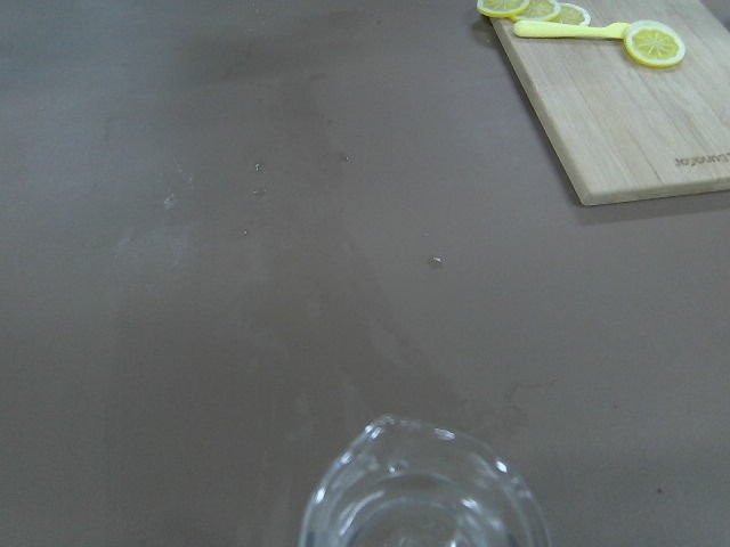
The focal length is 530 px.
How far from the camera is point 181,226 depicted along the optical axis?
1.464 feet

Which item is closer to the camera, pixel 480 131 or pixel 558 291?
pixel 558 291

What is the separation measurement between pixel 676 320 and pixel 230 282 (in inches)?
13.13

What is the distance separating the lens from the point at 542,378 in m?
0.359

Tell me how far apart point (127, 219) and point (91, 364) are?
13.7 cm

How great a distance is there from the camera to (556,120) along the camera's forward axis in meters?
0.488

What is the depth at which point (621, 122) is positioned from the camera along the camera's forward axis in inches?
19.07

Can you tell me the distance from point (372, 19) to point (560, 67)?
23.2 centimetres

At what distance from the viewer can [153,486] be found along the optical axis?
1.063 ft

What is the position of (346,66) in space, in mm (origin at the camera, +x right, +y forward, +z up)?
(-22, 575, 224)

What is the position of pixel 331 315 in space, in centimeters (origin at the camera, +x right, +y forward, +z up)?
(-2.6, 39.2, -3.2)

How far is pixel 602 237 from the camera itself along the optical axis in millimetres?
429

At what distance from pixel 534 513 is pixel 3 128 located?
1.926 ft

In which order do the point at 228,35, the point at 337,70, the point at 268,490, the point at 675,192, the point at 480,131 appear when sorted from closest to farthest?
the point at 268,490, the point at 675,192, the point at 480,131, the point at 337,70, the point at 228,35

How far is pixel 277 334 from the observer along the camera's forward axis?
0.384 meters

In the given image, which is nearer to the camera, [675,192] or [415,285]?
[415,285]

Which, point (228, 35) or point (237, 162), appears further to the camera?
point (228, 35)

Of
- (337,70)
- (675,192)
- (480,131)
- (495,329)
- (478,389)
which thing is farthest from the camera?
(337,70)

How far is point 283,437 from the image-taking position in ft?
1.115

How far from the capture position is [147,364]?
37.2 centimetres

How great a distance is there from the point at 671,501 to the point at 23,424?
0.411 meters

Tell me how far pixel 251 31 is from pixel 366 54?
145 mm

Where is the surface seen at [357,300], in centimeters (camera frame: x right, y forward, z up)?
(-0.7, 40.0, -2.2)
